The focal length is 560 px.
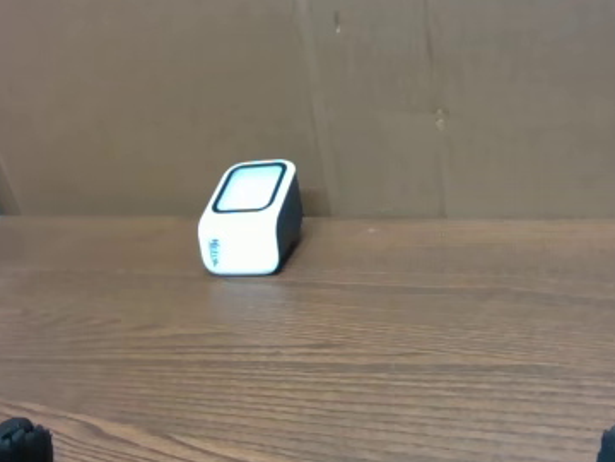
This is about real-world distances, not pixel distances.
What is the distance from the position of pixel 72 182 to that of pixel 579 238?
0.78 m

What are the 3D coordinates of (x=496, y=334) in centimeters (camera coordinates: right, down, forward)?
(14.7, 8.1, 42.3)

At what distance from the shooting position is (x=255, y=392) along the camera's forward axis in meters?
0.41

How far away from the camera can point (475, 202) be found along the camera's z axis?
62.5 centimetres

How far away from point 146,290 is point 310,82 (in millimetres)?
298

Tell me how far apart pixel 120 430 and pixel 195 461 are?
0.244 feet

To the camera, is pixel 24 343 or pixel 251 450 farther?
pixel 24 343

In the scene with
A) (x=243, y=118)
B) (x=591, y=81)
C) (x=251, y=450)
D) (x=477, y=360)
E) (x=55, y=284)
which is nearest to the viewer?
(x=251, y=450)

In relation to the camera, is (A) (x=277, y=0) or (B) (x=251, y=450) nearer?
(B) (x=251, y=450)

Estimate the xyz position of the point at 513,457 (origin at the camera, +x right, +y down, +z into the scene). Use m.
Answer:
(0.120, 0.132, 0.312)

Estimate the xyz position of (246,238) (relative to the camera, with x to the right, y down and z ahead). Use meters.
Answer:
(-0.061, 0.008, 0.574)

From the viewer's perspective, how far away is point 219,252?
59.0cm

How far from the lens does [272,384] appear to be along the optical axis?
1.369ft

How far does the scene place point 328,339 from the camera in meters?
0.46

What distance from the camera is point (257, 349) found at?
46.3cm

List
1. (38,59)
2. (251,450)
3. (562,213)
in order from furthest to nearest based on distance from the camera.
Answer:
(38,59)
(562,213)
(251,450)

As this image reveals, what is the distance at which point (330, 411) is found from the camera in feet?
1.24

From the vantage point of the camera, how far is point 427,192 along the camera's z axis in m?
0.65

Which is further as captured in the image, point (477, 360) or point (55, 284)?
point (55, 284)

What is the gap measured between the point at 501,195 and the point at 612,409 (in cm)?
31.7

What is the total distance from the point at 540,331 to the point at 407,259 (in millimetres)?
176

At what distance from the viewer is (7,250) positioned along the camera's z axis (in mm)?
810

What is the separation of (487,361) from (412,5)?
365 millimetres
